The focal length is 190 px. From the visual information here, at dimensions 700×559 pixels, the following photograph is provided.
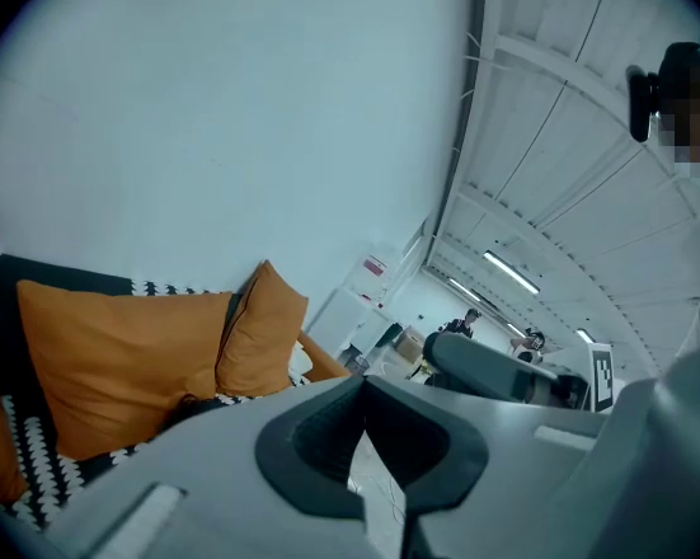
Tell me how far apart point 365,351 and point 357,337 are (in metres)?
0.21

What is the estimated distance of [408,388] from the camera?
0.09m

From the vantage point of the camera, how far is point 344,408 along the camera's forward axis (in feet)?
0.28

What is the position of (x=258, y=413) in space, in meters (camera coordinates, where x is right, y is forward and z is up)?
(-0.039, 0.066, -0.055)

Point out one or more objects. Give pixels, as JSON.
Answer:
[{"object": "backpack", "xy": [197, 407]}]

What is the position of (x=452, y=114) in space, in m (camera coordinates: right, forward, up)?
(0.876, 1.247, 1.454)

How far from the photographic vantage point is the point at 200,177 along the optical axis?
396 millimetres

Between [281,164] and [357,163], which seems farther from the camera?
[357,163]

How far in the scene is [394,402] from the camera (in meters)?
0.08

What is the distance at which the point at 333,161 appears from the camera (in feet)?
2.43

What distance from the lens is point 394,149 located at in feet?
3.31

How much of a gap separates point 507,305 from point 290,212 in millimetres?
6194

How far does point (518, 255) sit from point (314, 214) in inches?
140.22

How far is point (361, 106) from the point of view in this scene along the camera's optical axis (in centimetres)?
63.3

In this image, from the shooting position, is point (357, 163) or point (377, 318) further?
point (377, 318)

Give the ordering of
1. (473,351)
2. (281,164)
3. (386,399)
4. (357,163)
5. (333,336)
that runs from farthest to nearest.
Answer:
(333,336) → (357,163) → (281,164) → (473,351) → (386,399)

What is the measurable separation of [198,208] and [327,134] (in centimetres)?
50.9

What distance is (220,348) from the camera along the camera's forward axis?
0.61 metres
